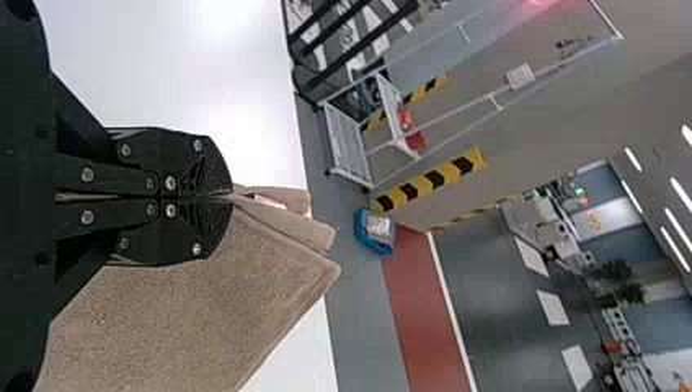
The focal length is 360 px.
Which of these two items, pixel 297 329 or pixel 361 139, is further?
pixel 361 139

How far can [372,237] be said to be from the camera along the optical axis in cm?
215.0

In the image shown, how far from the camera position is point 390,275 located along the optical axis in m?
2.275

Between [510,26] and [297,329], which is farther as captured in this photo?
[510,26]

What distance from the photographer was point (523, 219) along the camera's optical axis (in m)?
6.511

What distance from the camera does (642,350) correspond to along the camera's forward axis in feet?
33.797

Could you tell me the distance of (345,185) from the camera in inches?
91.14

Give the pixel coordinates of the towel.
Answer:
(196, 301)

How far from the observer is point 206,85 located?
489 millimetres

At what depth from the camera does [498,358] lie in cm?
313.5

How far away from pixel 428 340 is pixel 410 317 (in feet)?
0.702

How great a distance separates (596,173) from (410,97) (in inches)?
413.00

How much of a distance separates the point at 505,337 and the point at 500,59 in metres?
2.709

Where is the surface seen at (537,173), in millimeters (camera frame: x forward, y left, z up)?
(2354, -1244, 137)

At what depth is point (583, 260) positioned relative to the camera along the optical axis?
11.438 m

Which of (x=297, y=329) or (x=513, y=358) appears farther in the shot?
(x=513, y=358)

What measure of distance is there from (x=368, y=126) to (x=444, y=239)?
4.670 ft

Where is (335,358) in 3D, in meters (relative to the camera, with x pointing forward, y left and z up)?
(1.574, 0.071, -0.731)
